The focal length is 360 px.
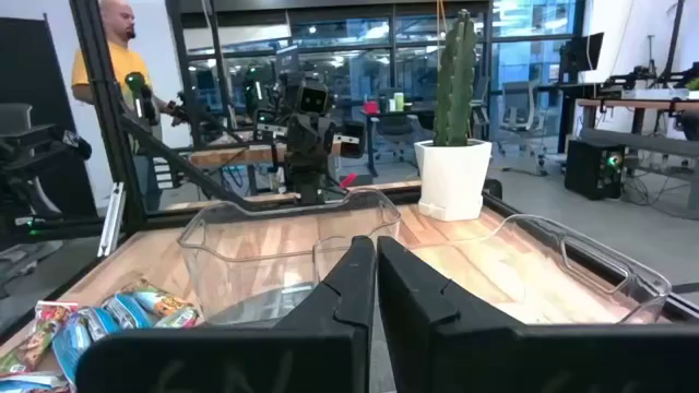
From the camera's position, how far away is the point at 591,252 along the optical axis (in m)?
0.48

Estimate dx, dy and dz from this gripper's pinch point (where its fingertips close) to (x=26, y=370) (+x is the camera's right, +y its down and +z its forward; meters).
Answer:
(-0.326, 0.157, 0.238)

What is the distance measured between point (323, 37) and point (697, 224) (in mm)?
4260

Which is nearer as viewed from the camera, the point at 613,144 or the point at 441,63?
the point at 441,63

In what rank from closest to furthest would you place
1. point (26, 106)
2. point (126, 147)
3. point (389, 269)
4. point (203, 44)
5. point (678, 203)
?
point (389, 269)
point (126, 147)
point (26, 106)
point (678, 203)
point (203, 44)

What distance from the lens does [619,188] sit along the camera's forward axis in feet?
10.08

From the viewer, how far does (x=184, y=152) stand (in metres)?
1.81

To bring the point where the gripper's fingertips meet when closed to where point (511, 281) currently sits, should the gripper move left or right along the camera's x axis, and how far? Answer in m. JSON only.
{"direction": "right", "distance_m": 0.204}

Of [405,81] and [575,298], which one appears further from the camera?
[405,81]

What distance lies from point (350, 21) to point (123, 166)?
180.76 inches

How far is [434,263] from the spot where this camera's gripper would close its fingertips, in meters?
0.44

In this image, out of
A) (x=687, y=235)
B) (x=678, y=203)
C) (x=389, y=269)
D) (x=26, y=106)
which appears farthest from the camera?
(x=678, y=203)

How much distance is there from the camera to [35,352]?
1.198 feet

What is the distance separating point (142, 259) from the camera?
0.60 meters

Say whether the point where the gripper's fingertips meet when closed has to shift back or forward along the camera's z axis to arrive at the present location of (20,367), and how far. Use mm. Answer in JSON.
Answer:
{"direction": "forward", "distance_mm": 237}

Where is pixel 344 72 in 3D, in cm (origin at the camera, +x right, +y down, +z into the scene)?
(-4.3, -162.9, 481.8)

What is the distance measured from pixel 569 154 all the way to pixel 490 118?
1854mm

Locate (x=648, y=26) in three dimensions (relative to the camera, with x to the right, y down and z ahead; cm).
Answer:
(288.9, -159.5, 338.3)

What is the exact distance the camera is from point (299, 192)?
76.7cm

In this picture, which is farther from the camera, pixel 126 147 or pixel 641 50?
pixel 641 50

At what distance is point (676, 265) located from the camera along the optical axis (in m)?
2.01

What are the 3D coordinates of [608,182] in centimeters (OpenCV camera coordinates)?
(226.4, -8.6, 305.2)

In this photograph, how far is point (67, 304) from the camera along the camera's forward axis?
0.45 m

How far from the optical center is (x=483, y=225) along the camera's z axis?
0.64 metres

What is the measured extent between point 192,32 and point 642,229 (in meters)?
5.16

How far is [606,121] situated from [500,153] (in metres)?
1.50

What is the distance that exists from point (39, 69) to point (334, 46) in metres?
3.19
